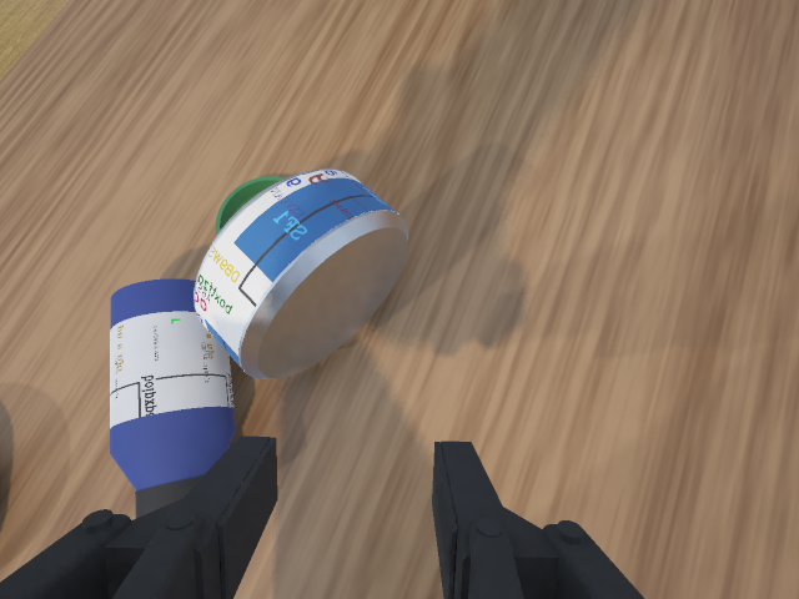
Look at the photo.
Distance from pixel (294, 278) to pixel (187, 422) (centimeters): 8
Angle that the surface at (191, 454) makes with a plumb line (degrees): 38
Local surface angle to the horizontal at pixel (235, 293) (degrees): 32
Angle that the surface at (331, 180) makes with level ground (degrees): 41
